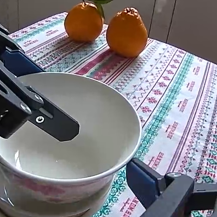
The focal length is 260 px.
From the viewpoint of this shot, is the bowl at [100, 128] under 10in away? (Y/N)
Y

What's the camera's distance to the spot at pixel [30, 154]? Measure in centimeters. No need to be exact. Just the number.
18

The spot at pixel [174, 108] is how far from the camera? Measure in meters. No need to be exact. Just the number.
0.40

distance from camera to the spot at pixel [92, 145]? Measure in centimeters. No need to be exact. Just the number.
19

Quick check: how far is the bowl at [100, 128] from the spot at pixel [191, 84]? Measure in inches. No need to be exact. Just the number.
13

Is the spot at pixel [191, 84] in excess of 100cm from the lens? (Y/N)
N

